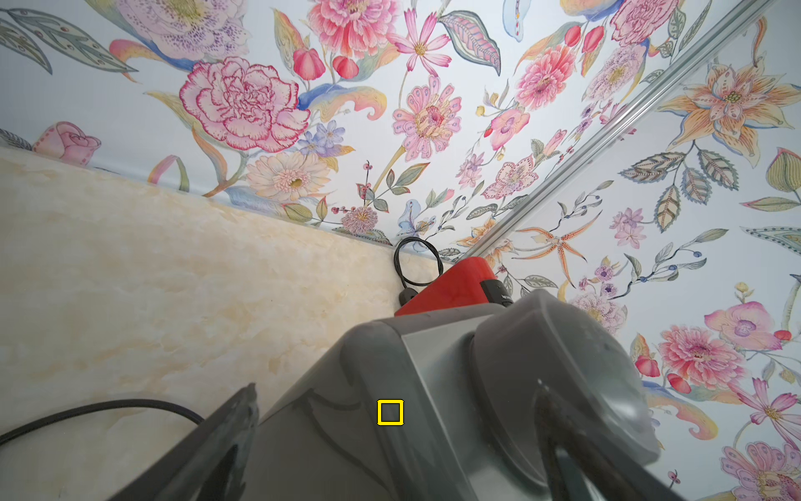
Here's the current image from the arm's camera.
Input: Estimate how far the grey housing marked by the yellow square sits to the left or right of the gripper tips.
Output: left by 0.002m
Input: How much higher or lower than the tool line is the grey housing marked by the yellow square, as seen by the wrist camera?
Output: down by 0.008m
